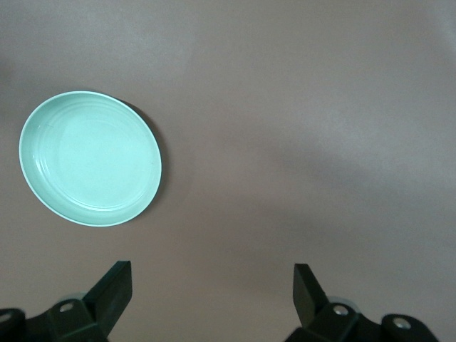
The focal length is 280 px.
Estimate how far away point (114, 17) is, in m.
0.363
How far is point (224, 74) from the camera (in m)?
0.389
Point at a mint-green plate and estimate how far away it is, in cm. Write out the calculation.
Position in the image: (90, 162)
Edge pixels: (24, 125), (156, 191)
Size in pixels = √((156 - 24)² + (191 - 125)²) = 148 px
True size ≈ 19.8 cm
Distance from the camera = focal length · true size / size in pixels = 280 · 19.8 / 148 = 37.5 cm
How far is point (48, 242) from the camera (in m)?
0.452
